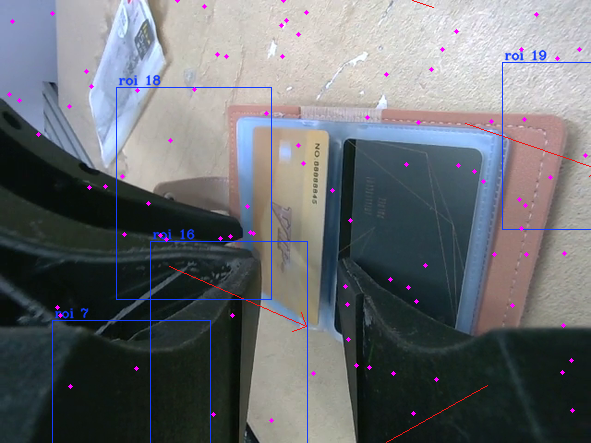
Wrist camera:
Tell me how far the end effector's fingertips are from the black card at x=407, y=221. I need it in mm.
About 48 mm
